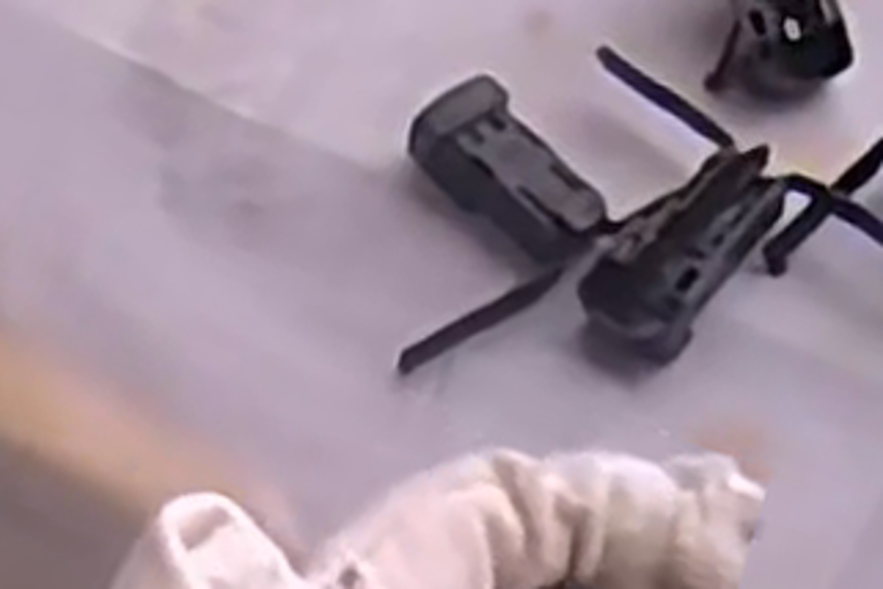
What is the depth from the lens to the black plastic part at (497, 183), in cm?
41.8
